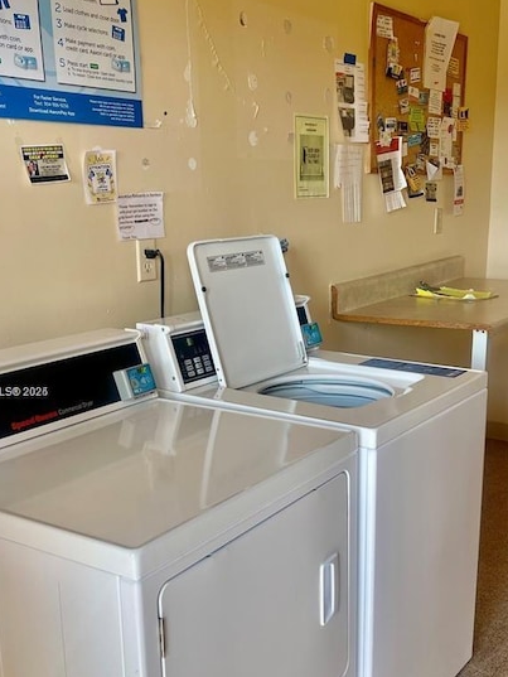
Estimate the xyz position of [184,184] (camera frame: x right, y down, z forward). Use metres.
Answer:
(-0.20, -0.44, 2.31)

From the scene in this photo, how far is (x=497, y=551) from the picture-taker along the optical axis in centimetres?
301

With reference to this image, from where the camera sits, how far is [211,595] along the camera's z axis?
1.25m

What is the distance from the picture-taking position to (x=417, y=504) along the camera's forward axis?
1.84m

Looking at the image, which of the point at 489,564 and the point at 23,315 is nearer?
the point at 23,315

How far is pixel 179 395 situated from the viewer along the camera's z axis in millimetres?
1953

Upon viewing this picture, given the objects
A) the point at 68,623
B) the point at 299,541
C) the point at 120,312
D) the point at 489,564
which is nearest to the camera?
the point at 68,623

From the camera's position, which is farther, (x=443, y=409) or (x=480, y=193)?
(x=480, y=193)

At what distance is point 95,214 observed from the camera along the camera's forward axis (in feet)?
6.78

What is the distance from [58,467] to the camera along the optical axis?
4.82 ft

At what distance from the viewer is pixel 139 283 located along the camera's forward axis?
2.21 meters

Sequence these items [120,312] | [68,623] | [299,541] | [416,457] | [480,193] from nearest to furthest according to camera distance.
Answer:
[68,623], [299,541], [416,457], [120,312], [480,193]

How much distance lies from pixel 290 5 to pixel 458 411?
1.47 meters

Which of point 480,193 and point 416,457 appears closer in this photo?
point 416,457

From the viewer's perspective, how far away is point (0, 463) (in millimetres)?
1499

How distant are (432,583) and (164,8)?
65.9 inches

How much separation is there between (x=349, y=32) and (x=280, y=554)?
214cm

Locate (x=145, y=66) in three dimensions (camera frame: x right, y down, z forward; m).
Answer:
(-0.28, -0.71, 2.14)

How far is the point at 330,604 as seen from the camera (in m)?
1.57

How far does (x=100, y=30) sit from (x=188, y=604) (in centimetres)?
144

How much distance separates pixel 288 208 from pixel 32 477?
1566 mm

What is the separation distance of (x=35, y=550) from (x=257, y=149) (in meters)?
1.67

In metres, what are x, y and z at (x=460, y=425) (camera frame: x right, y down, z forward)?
(0.53, 0.22, 1.99)
